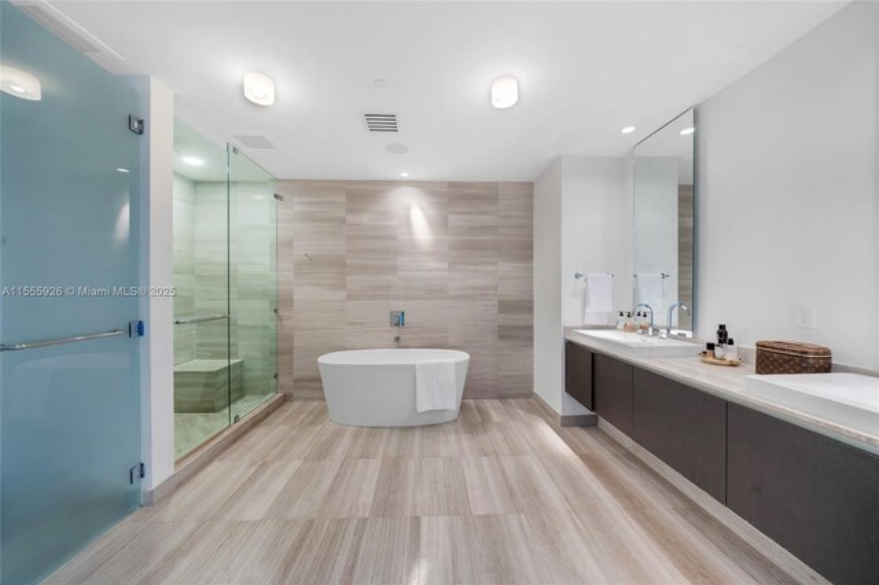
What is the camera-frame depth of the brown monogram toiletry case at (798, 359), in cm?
153.4
